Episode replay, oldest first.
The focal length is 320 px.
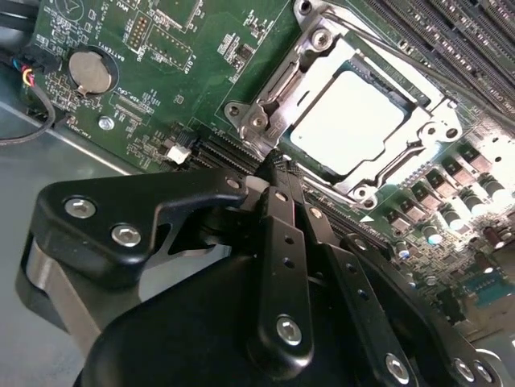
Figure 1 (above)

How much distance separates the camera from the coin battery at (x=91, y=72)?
about 5.9 inches
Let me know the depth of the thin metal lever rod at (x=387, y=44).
about 5.4 inches
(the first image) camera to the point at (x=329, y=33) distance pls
about 5.1 inches
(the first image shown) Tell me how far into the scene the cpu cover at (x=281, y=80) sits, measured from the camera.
about 5.7 inches
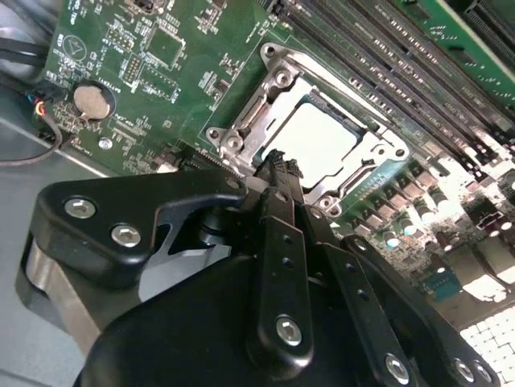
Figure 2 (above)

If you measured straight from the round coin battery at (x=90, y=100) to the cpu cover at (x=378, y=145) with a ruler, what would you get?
about 6.4 inches
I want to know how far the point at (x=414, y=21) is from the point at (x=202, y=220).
about 5.1 inches
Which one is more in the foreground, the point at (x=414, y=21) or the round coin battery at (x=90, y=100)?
the point at (x=414, y=21)
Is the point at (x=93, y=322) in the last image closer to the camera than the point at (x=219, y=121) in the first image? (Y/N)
Y
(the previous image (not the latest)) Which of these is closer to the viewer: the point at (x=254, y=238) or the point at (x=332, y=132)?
the point at (x=254, y=238)
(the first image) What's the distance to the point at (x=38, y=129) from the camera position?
about 5.9 inches
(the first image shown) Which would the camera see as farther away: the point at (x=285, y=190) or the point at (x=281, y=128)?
the point at (x=281, y=128)
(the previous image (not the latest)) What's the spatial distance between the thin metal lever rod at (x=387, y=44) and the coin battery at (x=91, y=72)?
about 5.3 inches
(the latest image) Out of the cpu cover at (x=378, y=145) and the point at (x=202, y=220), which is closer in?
the point at (x=202, y=220)
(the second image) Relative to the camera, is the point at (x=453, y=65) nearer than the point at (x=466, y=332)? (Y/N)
Y
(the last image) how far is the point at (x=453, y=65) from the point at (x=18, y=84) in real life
about 9.7 inches
